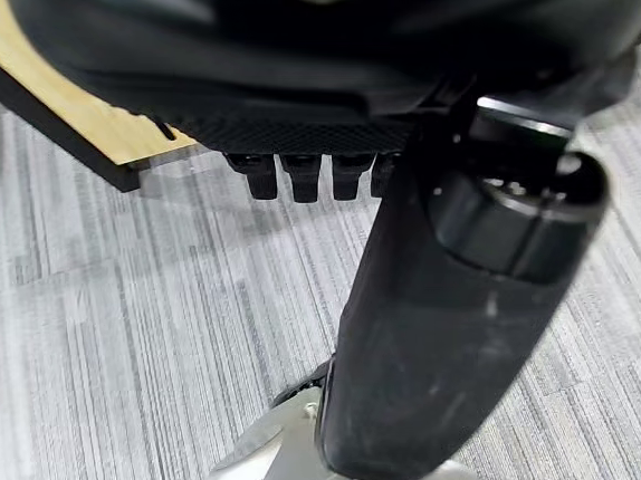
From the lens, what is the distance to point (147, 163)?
0.704 meters

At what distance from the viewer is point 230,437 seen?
1.840ft

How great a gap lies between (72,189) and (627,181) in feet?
3.654

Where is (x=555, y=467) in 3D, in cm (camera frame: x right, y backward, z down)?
(37.9, -53.0, 36.6)

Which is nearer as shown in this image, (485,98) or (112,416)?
(485,98)

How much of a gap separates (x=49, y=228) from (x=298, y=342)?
52.7 cm

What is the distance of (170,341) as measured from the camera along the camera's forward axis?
60.7 centimetres

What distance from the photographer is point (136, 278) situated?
0.640 meters

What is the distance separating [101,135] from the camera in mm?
549

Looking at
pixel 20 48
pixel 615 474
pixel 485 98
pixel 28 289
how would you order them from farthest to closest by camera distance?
pixel 28 289 > pixel 615 474 > pixel 20 48 > pixel 485 98

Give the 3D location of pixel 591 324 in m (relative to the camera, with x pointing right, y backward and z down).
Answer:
(0.485, -0.591, 0.151)

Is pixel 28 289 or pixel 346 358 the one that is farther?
pixel 28 289

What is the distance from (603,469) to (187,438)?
0.679 metres

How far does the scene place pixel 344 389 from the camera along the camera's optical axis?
0.083 m

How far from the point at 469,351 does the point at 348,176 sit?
3.60 inches

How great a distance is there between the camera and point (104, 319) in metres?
0.621

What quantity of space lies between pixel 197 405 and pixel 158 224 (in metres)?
0.337

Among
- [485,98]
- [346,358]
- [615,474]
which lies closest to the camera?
[485,98]

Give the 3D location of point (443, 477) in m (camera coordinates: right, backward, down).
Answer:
(0.058, -0.158, 0.112)

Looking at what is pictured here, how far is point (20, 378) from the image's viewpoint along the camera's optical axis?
59.7 cm

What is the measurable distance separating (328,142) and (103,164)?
667mm

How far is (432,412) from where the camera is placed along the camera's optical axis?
0.072m
